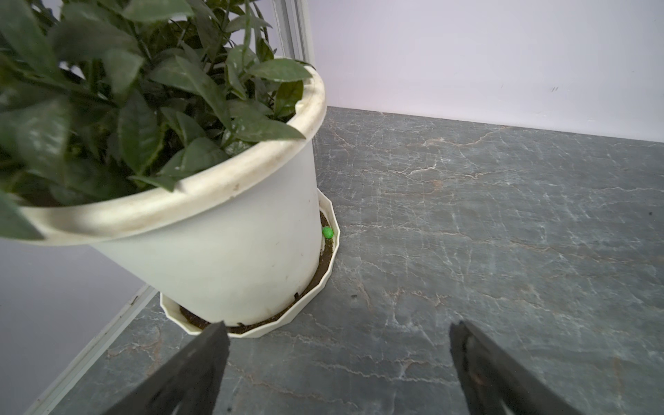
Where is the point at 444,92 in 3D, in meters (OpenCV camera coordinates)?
(0.181, -0.173, 0.384)

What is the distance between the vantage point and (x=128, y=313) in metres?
0.20

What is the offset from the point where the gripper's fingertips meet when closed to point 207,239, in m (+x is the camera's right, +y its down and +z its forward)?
(-0.058, -0.036, 0.010)

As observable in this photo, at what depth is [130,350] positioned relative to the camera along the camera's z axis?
18.5 centimetres

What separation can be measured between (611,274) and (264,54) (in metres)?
0.30

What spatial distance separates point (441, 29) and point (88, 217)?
1.401ft

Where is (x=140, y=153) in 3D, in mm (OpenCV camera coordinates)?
(-73, -18, 87)

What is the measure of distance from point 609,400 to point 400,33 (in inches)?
16.70

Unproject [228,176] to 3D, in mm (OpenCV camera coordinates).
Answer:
(-39, -9, 85)

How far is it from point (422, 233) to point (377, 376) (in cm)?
12.5

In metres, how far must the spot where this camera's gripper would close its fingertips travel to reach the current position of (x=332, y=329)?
0.10

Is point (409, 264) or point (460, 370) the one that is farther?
point (409, 264)

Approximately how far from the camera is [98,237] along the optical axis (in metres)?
0.08

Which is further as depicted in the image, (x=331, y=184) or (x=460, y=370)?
(x=331, y=184)

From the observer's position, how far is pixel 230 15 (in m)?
0.13

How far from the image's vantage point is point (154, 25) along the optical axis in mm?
90

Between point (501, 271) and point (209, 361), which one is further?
point (501, 271)

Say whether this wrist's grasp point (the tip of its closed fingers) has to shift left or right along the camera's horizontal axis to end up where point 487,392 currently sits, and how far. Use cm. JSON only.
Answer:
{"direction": "right", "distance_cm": 4.9}

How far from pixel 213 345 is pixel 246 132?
8.0cm

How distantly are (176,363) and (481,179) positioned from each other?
310 millimetres

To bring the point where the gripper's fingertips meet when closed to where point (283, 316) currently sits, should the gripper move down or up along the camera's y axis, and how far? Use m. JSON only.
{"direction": "down", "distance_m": 0.029}

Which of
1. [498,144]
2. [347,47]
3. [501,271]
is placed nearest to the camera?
[501,271]

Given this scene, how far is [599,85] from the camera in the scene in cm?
31.0

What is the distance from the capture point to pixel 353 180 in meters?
0.29

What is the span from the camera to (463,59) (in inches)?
13.75

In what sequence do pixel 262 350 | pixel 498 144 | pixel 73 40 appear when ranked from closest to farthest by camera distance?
1. pixel 73 40
2. pixel 262 350
3. pixel 498 144

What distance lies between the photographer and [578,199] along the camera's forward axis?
0.798ft
